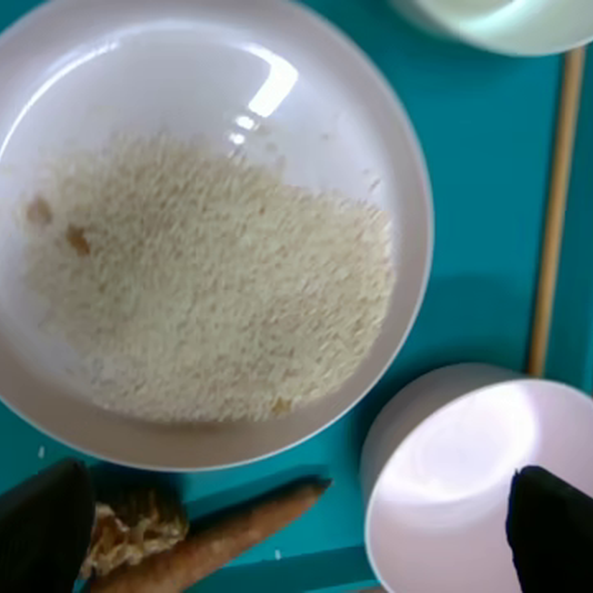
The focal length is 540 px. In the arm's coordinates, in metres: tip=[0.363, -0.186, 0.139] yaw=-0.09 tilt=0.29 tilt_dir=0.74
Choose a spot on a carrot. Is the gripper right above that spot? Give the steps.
Carrot: pixel (254, 527)
Where the gripper would land: (238, 303)
Offset right in the picture ≈ 0.005 m
Offset up in the picture ≈ -0.105 m
Picture right, in the arm's axes = (cos(yaw), sin(yaw)) = (cos(-0.09), sin(-0.09)) = (0.996, -0.090)
Picture up, in the arm's axes = (-sin(yaw), cos(yaw)) = (0.090, 0.996)
Move = offset right × picture right + offset up × picture up = 0.005 × (0.996, -0.090) + (-0.105) × (0.090, 0.996) = (-0.004, -0.105) m
New position = tip + move = (0.363, -0.186) + (-0.004, -0.105) = (0.359, -0.291) m
Length of the move = √((-0.004)² + (-0.105)²) = 0.105 m
Lined up (within 0.02 m)? 0.105 ≥ 0.02, so no
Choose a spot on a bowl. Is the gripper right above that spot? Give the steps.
Bowl: pixel (491, 480)
Where the gripper would land: (238, 303)
Offset right in the picture ≈ 0.126 m
Offset up in the picture ≈ -0.097 m
Picture right, in the arm's axes = (cos(yaw), sin(yaw)) = (cos(-0.09), sin(-0.09)) = (0.996, -0.090)
Picture up, in the arm's axes = (-sin(yaw), cos(yaw)) = (0.090, 0.996)
Move = offset right × picture right + offset up × picture up = 0.126 × (0.996, -0.090) + (-0.097) × (0.090, 0.996) = (0.117, -0.108) m
New position = tip + move = (0.363, -0.186) + (0.117, -0.108) = (0.480, -0.294) m
Length of the move = √(0.117² + (-0.108)²) = 0.159 m
Lined up (within 0.02 m)? 0.159 ≥ 0.02, so no
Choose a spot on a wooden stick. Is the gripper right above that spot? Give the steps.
Wooden stick: pixel (557, 216)
Where the gripper would land: (238, 303)
Offset right in the picture ≈ 0.145 m
Offset up in the picture ≈ 0.035 m
Picture right, in the arm's axes = (cos(yaw), sin(yaw)) = (cos(-0.09), sin(-0.09)) = (0.996, -0.090)
Picture up, in the arm's axes = (-sin(yaw), cos(yaw)) = (0.090, 0.996)
Move = offset right × picture right + offset up × picture up = 0.145 × (0.996, -0.090) + 0.035 × (0.090, 0.996) = (0.148, 0.022) m
New position = tip + move = (0.363, -0.186) + (0.148, 0.022) = (0.511, -0.164) m
Length of the move = √(0.148² + 0.022²) = 0.150 m
Lined up (within 0.02 m)? 0.150 ≥ 0.02, so no
